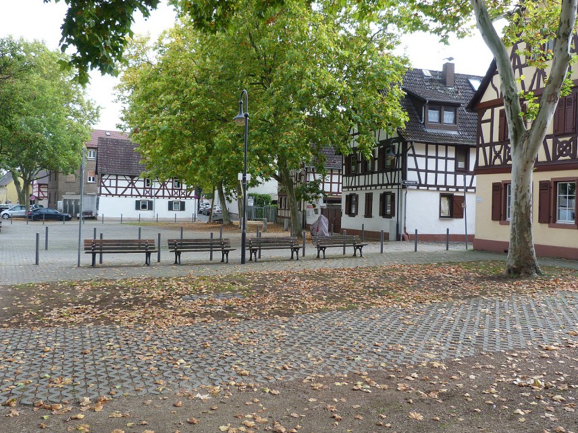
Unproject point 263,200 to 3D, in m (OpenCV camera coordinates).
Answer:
(-2.63, -1.61, 55.08)

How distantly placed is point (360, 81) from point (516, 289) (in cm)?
1569

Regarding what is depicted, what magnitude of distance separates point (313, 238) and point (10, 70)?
11.5 m

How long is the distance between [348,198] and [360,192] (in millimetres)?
1749

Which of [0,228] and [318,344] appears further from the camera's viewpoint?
[0,228]

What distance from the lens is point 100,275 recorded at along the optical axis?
553 inches

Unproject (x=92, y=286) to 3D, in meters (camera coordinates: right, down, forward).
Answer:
(-4.33, 1.56, 11.99)

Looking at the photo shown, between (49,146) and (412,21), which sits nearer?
(412,21)

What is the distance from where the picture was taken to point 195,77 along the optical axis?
1009 inches

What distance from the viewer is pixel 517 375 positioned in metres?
6.15

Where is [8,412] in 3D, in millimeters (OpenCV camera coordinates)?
(-2498, 1746, 4833)

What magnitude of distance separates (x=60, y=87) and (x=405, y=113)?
1582 inches

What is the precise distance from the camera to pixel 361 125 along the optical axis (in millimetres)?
26002

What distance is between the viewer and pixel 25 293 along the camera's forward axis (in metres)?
11.1

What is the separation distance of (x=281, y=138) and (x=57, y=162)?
1287 inches

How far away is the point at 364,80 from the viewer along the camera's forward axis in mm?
25665

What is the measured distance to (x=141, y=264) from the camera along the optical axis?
669 inches

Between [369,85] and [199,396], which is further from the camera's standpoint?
[369,85]

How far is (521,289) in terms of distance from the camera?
12.5 m

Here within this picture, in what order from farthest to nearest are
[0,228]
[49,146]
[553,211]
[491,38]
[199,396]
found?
[49,146] → [0,228] → [553,211] → [491,38] → [199,396]

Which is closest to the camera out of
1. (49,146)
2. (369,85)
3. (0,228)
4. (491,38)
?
(491,38)

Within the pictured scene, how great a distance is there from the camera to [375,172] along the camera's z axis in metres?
33.3

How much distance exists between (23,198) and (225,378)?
2493 inches
